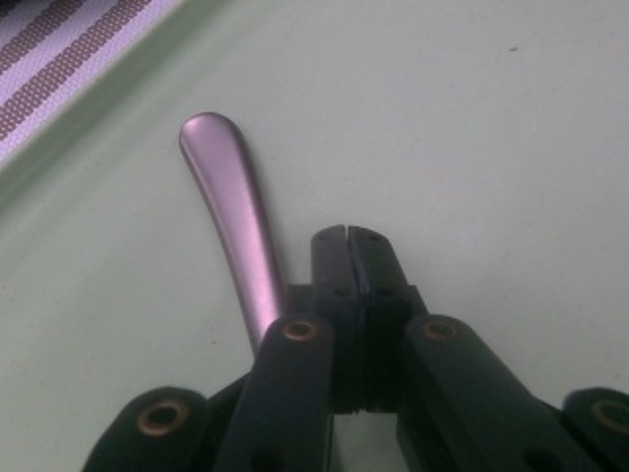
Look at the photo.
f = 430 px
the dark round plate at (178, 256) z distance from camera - Can't see any dark round plate.
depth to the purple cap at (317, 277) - Not found.
depth reading for the polished metal utensil handle at (227, 201) - 12 centimetres.
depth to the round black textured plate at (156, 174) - Not in the image.
